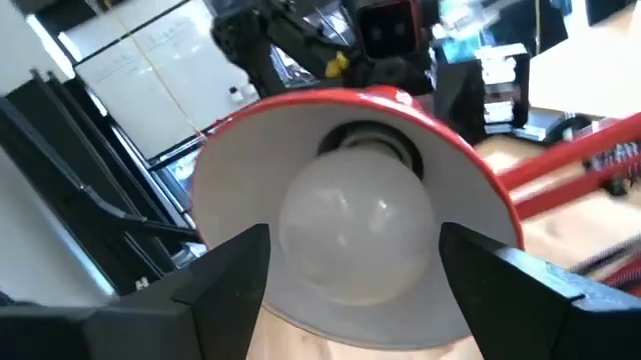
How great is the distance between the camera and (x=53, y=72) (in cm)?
236.2

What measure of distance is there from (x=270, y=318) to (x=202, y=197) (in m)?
0.440

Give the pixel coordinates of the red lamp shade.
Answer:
(421, 130)

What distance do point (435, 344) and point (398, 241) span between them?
6.3 centimetres

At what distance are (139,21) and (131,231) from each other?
2.419 metres

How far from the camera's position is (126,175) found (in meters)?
2.597

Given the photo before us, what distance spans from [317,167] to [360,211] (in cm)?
2.3

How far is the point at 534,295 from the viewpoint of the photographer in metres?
0.064

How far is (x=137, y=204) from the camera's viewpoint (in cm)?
265.3

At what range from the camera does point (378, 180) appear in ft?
0.356

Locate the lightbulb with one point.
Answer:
[353,232]

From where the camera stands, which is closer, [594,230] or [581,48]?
[594,230]

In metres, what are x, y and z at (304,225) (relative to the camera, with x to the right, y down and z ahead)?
(-0.007, 0.016, 0.113)

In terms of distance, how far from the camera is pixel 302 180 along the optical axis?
0.381ft

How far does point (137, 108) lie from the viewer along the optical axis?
8.309ft

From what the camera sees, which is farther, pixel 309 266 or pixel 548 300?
pixel 309 266

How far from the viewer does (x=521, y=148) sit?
56.6 cm

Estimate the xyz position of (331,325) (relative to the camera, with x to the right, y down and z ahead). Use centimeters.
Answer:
(0.3, 6.9, 15.4)
